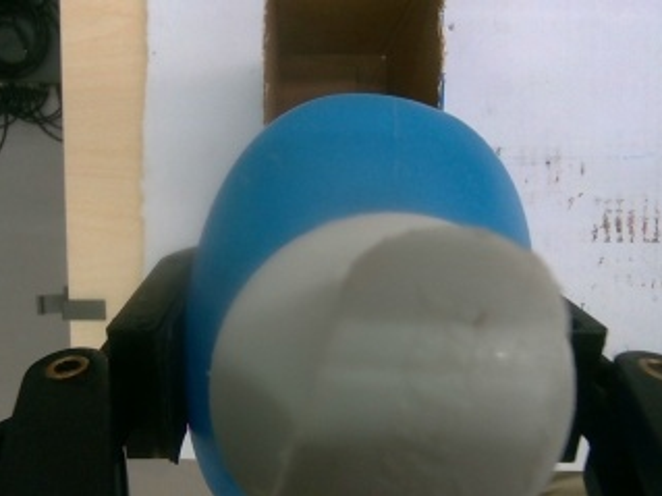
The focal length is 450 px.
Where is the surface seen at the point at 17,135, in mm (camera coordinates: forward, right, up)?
(1005, -747, 268)

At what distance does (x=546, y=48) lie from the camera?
0.419m

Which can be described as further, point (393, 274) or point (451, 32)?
point (451, 32)

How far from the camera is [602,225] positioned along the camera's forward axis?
437 millimetres

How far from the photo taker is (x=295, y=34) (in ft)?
1.139

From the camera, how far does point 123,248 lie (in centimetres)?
42.6

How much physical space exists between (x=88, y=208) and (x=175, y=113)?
0.128m

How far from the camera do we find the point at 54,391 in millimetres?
61

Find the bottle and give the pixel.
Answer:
(357, 177)

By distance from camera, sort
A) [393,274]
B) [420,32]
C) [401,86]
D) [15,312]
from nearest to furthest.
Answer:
[393,274], [420,32], [401,86], [15,312]

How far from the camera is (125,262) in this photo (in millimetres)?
427

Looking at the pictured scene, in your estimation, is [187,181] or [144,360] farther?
[187,181]

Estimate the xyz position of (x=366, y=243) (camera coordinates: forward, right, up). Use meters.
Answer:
(0.064, 0.005, 0.001)

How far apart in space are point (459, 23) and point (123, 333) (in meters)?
0.430

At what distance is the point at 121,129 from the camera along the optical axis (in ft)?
1.358

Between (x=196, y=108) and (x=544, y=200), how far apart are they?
332mm

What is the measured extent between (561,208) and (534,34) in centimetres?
15.8

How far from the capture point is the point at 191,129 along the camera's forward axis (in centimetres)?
40.8

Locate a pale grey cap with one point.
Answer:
(389,364)
